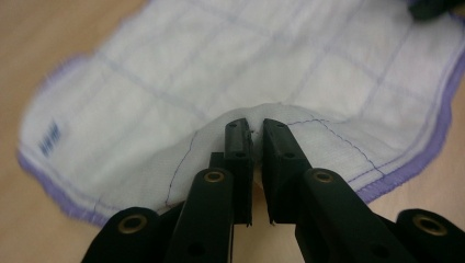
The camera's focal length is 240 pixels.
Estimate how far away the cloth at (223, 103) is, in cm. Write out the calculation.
Actual size ≈ 32.5 cm
Opposite edges: (23, 121), (458, 84)
Size in the image = √((458 − 23)² + (121 − 84)²) = 437 px
Distance from the camera = focal length × actual size / size in the image = 240 × 32.5 / 437 = 17.8 cm
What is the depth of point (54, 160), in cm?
17.1
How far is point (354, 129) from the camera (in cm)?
15.2
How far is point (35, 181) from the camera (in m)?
0.166
